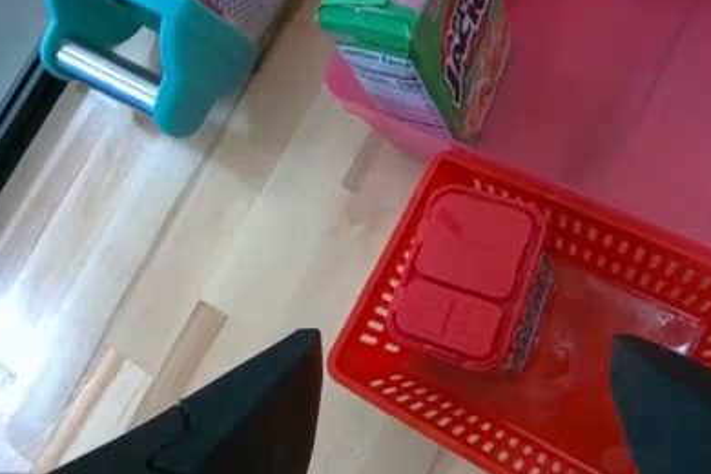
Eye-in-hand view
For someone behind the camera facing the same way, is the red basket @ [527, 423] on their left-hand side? no
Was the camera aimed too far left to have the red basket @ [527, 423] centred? yes
